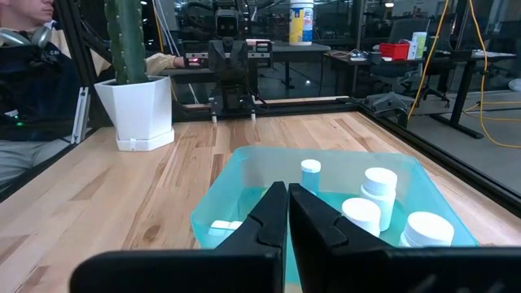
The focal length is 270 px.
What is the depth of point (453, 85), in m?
3.441
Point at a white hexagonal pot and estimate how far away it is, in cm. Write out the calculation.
Position in the image: (136, 102)
Edges: (132, 84), (138, 150)
Size in pixels = √((138 − 132)² + (150 − 84)²) = 66 px
Physical size ≈ 13.3 cm
Depth = focal length × physical size ÷ size in pixels = 270 × 13.3 ÷ 66 = 54.4 cm
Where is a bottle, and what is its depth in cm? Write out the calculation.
Position in the image: (378, 186)
Edges: (361, 195), (393, 202)
Size in pixels = √((393 − 361)² + (202 − 195)²) = 33 px
Physical size ≈ 3.6 cm
Depth = focal length × physical size ÷ size in pixels = 270 × 3.6 ÷ 33 = 29.5 cm
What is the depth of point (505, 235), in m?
0.312
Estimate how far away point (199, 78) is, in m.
1.121
